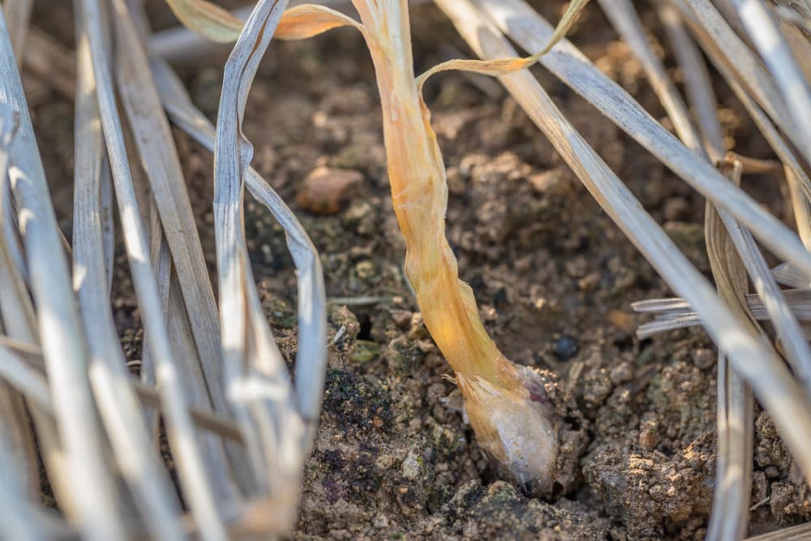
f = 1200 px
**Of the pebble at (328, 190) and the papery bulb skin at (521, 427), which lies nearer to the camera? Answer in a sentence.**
Of the two, the pebble at (328, 190) and the papery bulb skin at (521, 427), the one nearest the camera is the papery bulb skin.

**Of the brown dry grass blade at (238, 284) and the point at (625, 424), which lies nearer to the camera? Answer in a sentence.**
Of the two, the brown dry grass blade at (238, 284) and the point at (625, 424), the one nearest the camera is the brown dry grass blade at (238, 284).

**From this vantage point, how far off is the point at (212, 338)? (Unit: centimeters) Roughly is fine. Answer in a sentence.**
Along the camera's viewing axis, the point at (212, 338) is 28 cm out.

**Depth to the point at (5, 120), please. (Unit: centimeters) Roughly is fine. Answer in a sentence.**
In camera coordinates, the point at (5, 120) has a depth of 28 cm.

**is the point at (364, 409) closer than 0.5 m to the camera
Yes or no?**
yes

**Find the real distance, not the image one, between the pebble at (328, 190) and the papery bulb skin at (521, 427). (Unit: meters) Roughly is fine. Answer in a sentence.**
The straight-line distance between the pebble at (328, 190) and the papery bulb skin at (521, 427) is 0.10 m.

